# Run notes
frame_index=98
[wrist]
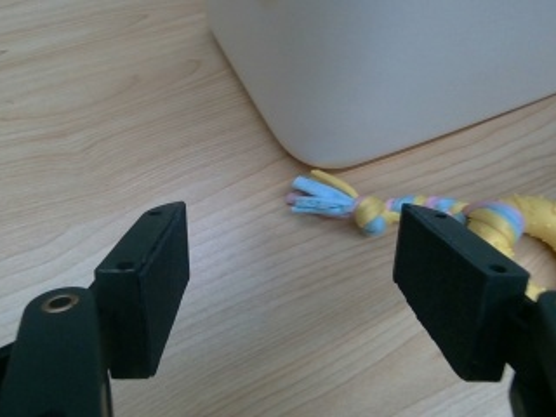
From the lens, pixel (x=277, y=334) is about 17.0 centimetres away.
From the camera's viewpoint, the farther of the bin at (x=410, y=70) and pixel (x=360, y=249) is pixel (x=360, y=249).
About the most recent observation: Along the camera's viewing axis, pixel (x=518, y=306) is 7.2 centimetres out.
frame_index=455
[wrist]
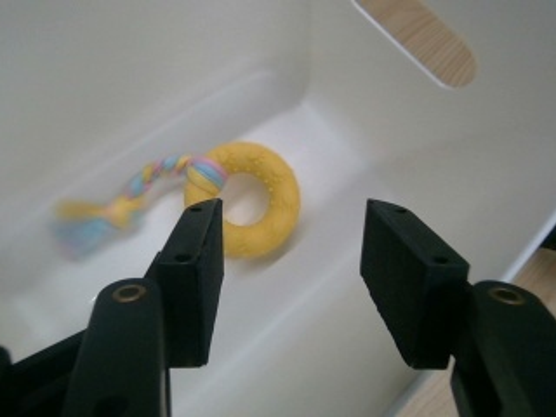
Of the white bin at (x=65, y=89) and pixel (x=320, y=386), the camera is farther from pixel (x=320, y=386).
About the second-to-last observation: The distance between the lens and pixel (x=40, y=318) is 6.1 centimetres.
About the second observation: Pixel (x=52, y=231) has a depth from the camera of 22.0 centimetres.
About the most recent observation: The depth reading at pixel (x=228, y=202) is 24.7 centimetres.
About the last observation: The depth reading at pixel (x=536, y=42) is 15.5 centimetres.
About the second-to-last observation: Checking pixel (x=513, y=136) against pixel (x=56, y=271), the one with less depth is pixel (x=56, y=271).
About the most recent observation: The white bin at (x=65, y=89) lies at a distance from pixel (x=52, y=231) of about 8.8 centimetres.
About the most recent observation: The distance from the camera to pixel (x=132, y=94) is 21.7 centimetres.
